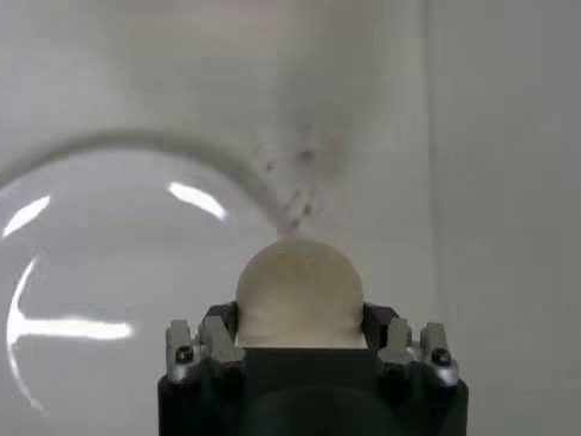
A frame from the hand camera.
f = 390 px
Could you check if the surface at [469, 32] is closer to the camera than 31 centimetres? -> No.
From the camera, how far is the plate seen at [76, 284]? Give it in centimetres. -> Around 35 centimetres.
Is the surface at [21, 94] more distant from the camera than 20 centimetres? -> Yes.
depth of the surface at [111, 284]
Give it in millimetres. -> Around 354 millimetres.
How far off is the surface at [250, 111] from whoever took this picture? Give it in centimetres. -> Around 40 centimetres.
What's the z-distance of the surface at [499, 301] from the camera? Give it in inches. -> Around 19 inches.
